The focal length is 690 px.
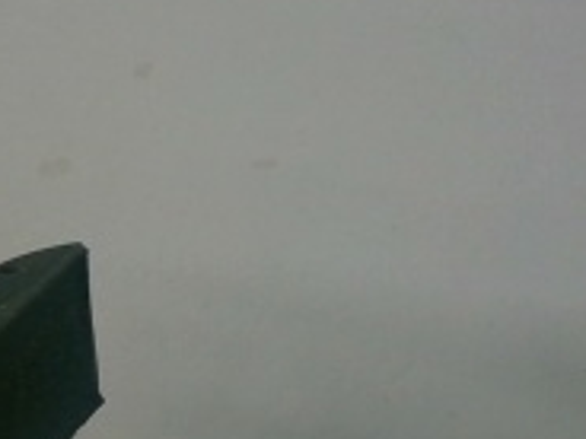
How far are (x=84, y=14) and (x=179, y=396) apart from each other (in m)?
0.155

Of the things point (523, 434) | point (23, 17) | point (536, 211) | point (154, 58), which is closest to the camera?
point (523, 434)

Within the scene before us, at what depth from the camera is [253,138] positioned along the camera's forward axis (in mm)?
193

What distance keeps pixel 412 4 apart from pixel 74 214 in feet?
0.407

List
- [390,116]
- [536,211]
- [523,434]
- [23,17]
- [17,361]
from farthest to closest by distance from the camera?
[23,17], [390,116], [536,211], [523,434], [17,361]

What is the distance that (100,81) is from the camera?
21.9cm

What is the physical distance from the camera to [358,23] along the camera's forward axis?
0.724 feet

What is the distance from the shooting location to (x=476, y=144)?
181 millimetres

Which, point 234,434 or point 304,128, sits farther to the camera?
point 304,128

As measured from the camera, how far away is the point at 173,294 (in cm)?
16.3

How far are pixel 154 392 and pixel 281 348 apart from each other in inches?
1.12

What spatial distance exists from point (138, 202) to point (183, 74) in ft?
0.169

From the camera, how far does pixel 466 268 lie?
15.7 centimetres

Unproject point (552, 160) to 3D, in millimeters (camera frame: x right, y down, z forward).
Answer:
(66, -15, 174)

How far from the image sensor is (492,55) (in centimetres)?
20.3

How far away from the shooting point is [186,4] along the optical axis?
240mm

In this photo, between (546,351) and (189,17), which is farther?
(189,17)

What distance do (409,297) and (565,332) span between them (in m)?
0.034

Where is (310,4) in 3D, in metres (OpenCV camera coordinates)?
(0.006, -0.071, 0.231)

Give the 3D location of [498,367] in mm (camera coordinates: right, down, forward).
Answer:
(43, 31, 141)

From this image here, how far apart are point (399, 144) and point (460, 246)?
3.7 cm

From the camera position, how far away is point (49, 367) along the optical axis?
3.19 inches

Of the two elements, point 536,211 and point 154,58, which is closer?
point 536,211
